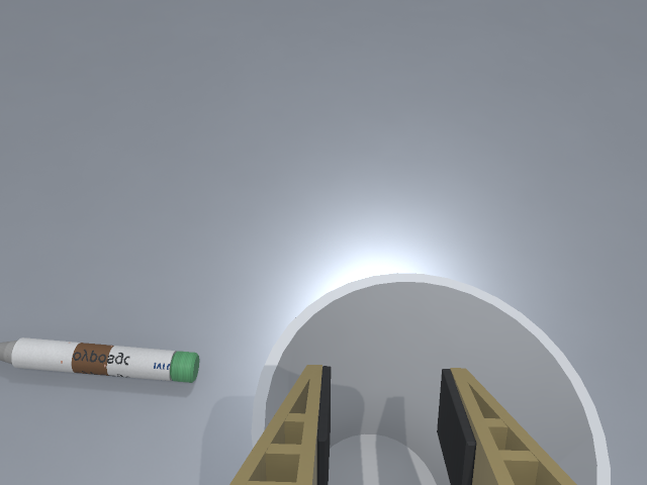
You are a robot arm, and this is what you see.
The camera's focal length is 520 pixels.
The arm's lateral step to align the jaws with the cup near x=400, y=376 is 11 millimeters right.
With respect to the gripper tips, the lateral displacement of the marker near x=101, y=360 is 112 millimeters left.
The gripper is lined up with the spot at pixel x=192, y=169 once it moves 100 millimeters left and 17 millimeters up.
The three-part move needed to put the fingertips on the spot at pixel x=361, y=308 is 4 millimeters left, 5 millimeters up and 37 millimeters forward.
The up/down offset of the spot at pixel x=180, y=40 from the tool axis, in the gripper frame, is 96 millimeters up.
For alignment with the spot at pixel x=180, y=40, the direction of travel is left.
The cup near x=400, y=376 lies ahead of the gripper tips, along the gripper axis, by 59 millimeters.
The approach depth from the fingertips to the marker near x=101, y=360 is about 88 millimeters.
